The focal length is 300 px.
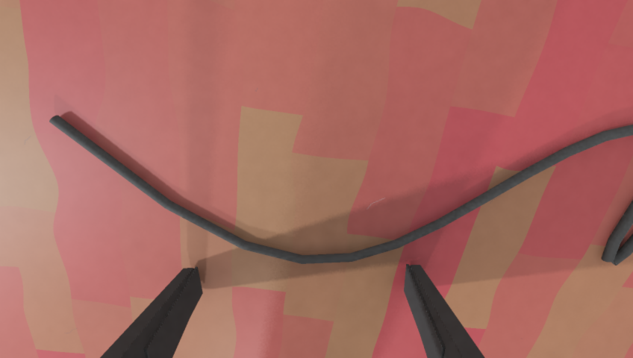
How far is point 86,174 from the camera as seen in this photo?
11.4 cm

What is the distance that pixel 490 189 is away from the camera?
113mm

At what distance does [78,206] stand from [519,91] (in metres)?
0.168

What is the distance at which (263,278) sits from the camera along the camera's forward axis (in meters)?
0.130

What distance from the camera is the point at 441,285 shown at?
12.9 cm

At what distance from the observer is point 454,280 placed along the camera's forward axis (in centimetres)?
12.8

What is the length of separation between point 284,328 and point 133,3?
13.9 cm

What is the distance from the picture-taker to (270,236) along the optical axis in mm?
122

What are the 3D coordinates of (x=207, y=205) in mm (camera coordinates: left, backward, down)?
(43, -118, 10)

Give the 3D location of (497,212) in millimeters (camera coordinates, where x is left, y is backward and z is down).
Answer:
(-70, -116, 13)

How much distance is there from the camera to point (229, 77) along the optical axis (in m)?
0.100

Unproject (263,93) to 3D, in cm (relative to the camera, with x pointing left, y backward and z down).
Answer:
(1.8, -10.2, -2.9)

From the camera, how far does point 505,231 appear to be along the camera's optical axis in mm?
119

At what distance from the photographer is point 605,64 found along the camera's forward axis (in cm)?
9.6
